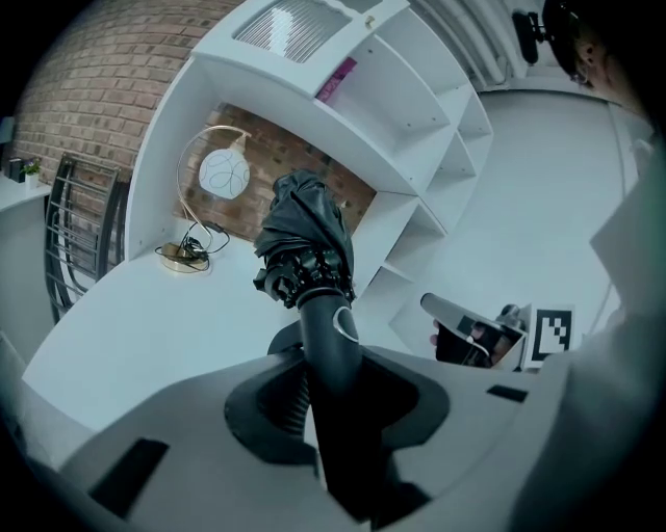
how far apart the spot at <336, 159> and the umbrella at <305, 234>
I need it in cm.
around 57.2 cm
is the umbrella at <305, 234> further away than 5 cm from cam
Yes or no?
yes
From the spot at <413, 258>, how far is the spot at <353, 208>? I need it in cm.
around 38.1 cm
Checking: how far is the spot at <239, 310> from my camera right now? I need it in cm.
around 35.7 cm
Depth of the spot at <331, 357> from the viewer? I need it in cm.
around 8.5 cm
